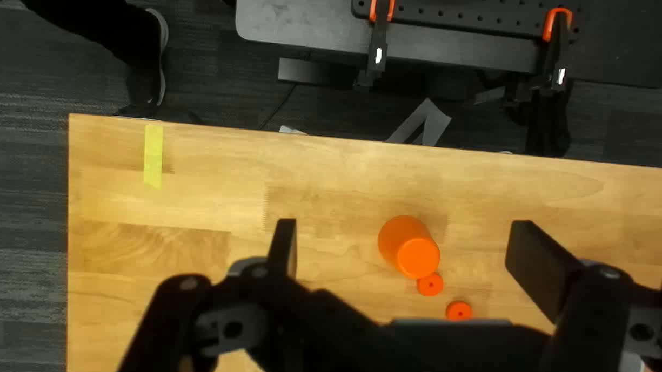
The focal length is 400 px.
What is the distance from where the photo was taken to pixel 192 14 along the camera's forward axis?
128.7cm

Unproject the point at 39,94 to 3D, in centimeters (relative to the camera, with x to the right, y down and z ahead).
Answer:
(-95.0, -29.8, 128.8)

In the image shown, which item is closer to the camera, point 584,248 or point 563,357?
point 563,357

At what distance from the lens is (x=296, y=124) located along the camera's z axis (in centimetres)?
134.0

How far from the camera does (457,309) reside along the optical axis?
0.595 meters

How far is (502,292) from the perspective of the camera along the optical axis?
1.983ft

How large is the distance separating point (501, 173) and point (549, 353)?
54.9 cm

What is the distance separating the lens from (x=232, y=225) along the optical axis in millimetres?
576

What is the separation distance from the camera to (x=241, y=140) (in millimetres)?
561

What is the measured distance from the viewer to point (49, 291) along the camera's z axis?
1367 mm

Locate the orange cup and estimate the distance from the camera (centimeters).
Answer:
[413, 250], 50.2 centimeters

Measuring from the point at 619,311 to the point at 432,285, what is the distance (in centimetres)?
51.7

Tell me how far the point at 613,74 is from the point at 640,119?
3.587 ft

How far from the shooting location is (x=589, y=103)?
4.468 feet

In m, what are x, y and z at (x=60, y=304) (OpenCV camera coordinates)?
(-0.942, 0.413, 1.374)

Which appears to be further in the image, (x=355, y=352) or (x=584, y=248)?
(x=584, y=248)

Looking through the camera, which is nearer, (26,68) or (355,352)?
(355,352)

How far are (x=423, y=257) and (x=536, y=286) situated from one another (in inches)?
14.62
